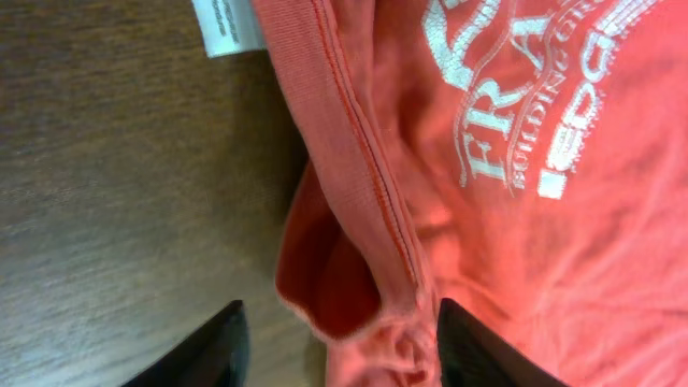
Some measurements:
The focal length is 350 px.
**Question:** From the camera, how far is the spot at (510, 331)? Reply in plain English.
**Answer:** 16.0 cm, roughly.

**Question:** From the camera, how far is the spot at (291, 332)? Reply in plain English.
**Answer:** The camera is 13.2 cm from the spot at (291, 332).

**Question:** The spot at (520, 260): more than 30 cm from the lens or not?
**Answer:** No.

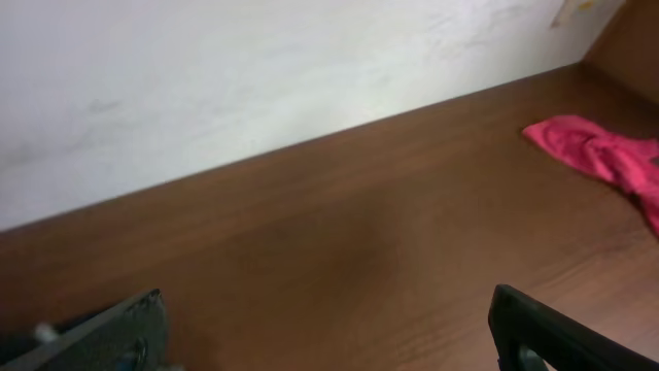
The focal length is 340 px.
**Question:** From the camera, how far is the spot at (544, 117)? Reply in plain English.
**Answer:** 73.0 cm, roughly.

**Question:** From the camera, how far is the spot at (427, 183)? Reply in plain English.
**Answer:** The camera is 59.9 cm from the spot at (427, 183).

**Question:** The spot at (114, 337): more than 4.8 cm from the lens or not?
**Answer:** Yes.

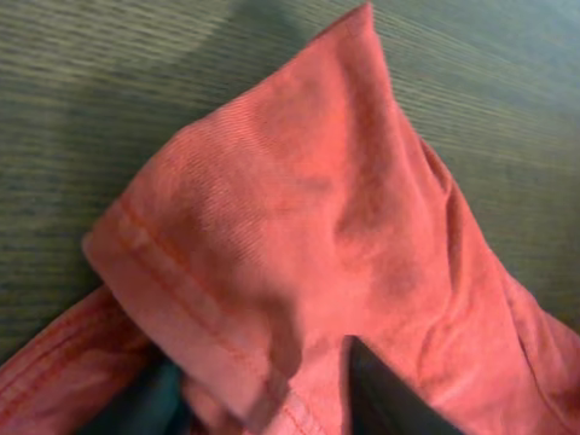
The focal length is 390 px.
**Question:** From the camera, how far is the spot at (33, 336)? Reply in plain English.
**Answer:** 8.6 cm, roughly.

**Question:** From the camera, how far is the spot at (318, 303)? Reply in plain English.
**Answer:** The camera is 12.4 cm from the spot at (318, 303).

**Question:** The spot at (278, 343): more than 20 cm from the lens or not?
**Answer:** No.

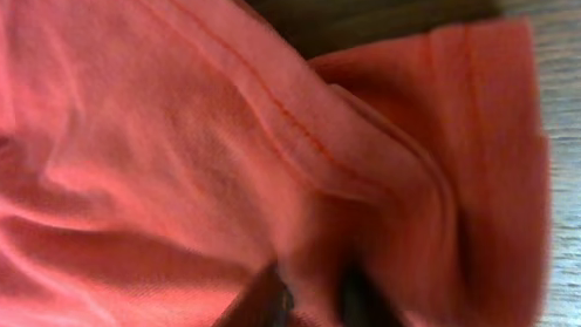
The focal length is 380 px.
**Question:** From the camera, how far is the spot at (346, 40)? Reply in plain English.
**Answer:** 7.6 cm, roughly.

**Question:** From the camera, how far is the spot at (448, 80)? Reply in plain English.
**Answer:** The camera is 7.1 cm from the spot at (448, 80).

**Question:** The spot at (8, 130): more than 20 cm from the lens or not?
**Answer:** No.

